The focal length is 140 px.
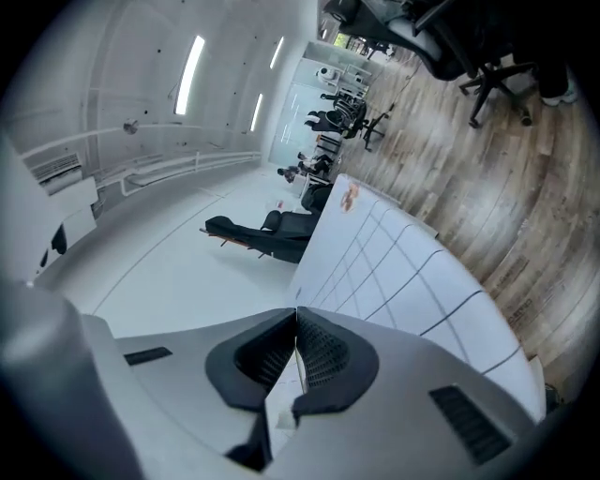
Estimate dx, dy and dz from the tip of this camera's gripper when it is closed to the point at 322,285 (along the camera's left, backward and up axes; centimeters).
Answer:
(-8.4, -34.6, -11.4)

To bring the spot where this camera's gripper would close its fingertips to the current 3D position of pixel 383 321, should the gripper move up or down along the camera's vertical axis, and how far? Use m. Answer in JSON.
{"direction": "down", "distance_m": 0.073}

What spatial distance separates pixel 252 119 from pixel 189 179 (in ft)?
8.953

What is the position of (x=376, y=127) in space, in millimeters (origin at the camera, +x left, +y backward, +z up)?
(-1270, -1847, 1781)

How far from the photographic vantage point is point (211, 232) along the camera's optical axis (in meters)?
1.225

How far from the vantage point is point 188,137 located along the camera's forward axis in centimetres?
247.5

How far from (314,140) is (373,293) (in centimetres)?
540.2

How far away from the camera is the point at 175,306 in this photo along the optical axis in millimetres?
768

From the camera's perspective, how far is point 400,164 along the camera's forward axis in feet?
3.866

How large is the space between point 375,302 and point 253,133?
19.951 feet

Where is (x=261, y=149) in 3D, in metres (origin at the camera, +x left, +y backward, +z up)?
(1.475, -4.839, 3.279)

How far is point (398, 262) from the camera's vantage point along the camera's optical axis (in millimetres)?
185

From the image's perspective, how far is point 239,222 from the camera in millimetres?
1868

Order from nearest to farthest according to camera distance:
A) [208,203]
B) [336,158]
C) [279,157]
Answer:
[208,203]
[336,158]
[279,157]

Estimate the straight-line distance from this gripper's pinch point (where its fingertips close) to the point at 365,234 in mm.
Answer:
252

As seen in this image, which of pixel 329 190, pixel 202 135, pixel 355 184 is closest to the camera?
pixel 355 184

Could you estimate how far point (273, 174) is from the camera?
476.8cm

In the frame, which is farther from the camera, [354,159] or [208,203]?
[354,159]

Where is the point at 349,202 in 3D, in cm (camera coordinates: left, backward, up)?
(-16.0, -43.9, 10.5)

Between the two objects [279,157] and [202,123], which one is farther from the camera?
[279,157]

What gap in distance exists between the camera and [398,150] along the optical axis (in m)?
1.232

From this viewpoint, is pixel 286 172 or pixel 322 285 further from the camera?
pixel 286 172

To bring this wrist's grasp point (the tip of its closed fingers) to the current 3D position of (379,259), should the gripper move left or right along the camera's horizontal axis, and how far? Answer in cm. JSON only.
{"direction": "right", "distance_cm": 14.9}

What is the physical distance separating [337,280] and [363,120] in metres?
2.280

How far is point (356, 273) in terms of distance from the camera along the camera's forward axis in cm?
28.7

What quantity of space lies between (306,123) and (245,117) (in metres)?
3.405

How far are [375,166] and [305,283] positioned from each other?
1.845 metres
